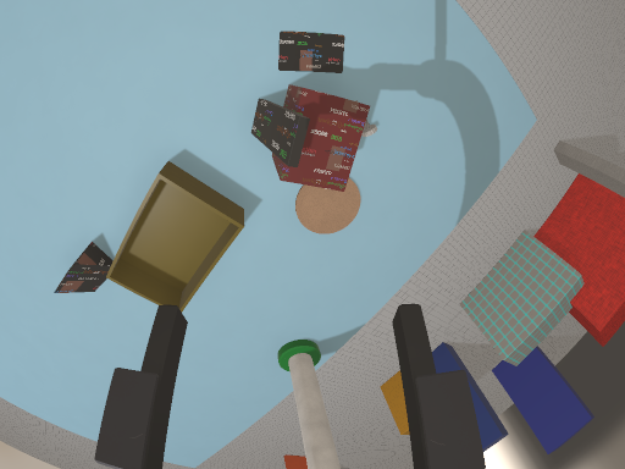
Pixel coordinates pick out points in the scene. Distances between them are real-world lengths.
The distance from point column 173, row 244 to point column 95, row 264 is 13.2 cm.
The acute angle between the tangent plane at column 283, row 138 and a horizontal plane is 77 degrees.
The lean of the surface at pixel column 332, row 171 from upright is 90 degrees.
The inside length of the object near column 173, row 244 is 17.8 cm.
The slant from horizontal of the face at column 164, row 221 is 0 degrees.
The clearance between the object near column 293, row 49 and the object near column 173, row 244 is 18.4 cm.
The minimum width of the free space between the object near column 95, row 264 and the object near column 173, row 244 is 1.1 cm.
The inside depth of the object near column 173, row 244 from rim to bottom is 5.2 cm.
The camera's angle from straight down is 32 degrees.
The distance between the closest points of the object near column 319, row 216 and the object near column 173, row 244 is 7.6 cm.
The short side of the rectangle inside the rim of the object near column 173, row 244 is 12.0 cm.
